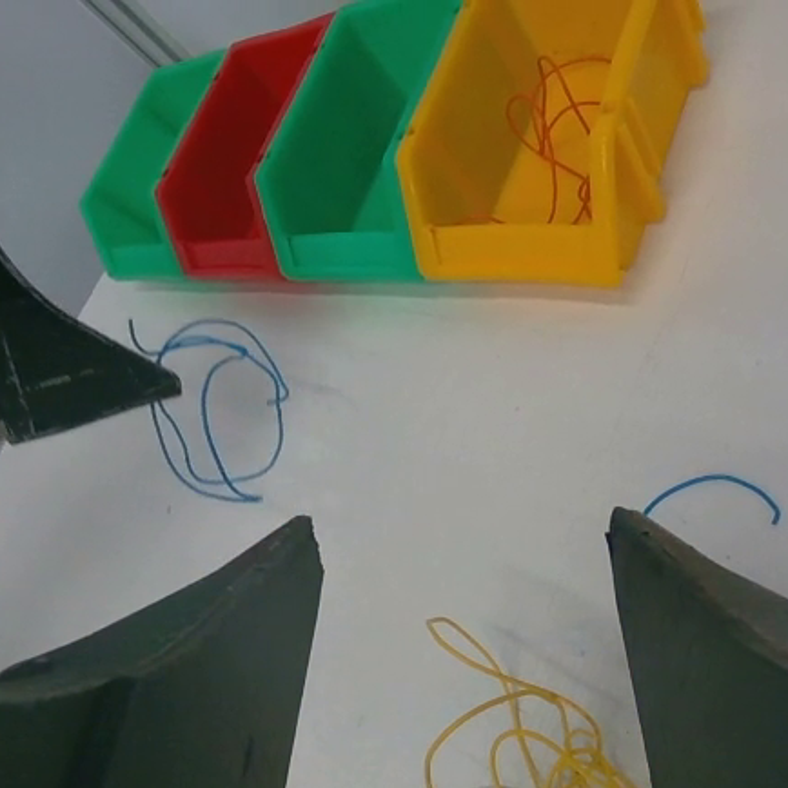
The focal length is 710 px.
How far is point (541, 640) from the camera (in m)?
0.31
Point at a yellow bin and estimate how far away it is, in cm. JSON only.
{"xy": [532, 153], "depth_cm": 42.4}
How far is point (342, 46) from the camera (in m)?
0.47
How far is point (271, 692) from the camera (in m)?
0.11
